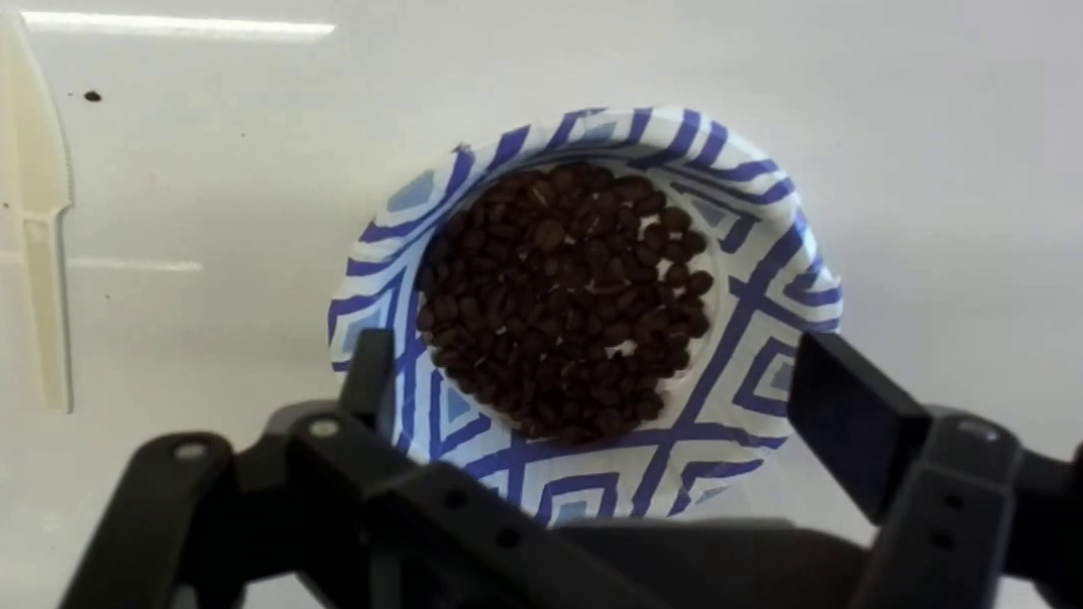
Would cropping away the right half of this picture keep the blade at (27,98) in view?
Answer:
yes
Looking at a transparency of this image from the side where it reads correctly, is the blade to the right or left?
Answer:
left
